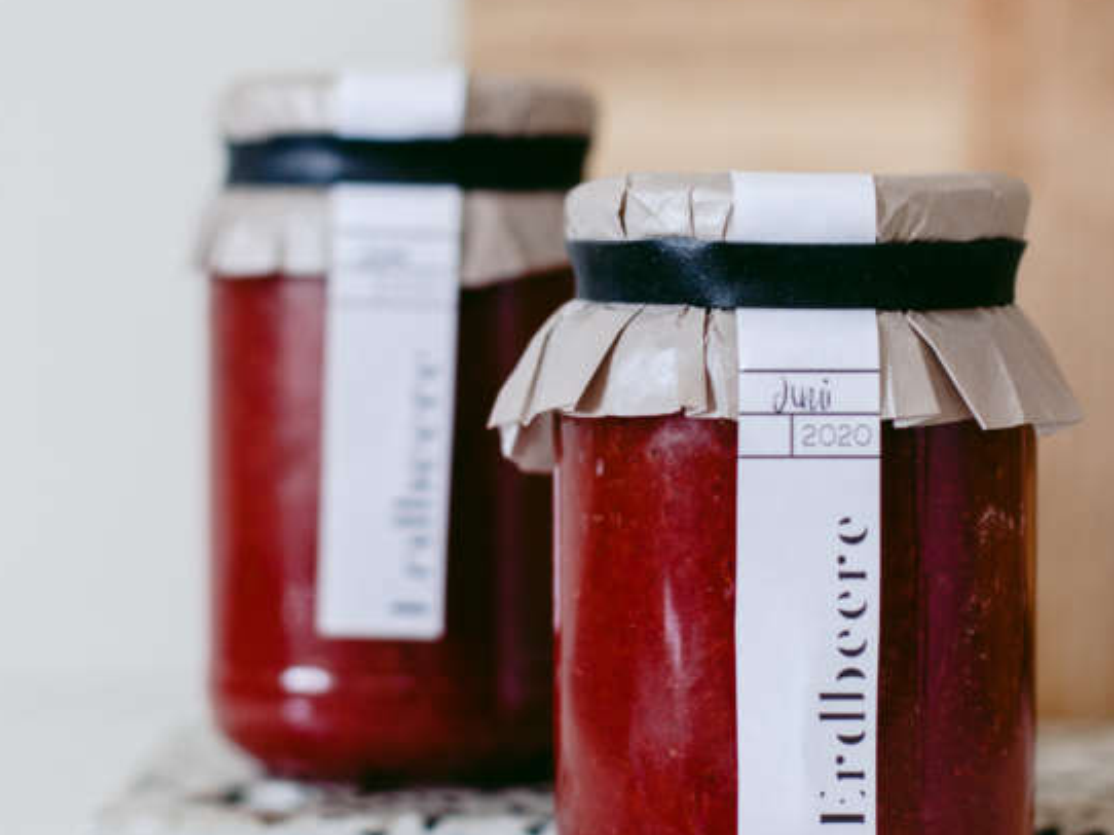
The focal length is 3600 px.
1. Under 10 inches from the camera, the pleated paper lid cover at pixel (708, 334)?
no
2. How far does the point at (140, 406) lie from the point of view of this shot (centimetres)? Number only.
82.1
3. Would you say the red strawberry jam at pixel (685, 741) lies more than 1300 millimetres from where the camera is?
no
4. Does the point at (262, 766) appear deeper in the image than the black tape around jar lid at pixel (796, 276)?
yes
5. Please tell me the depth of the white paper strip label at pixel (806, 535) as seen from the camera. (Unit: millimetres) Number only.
529
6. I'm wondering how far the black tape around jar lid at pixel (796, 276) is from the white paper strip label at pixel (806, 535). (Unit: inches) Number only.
1.5
